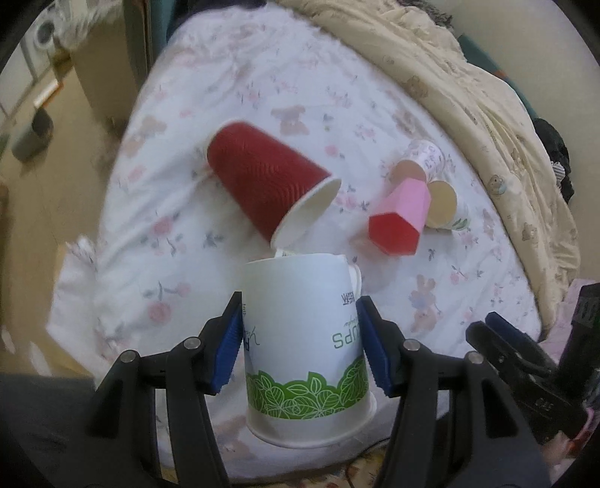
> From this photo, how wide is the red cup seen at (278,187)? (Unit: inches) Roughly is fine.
Around 3 inches
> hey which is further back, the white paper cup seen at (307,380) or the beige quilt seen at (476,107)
The beige quilt
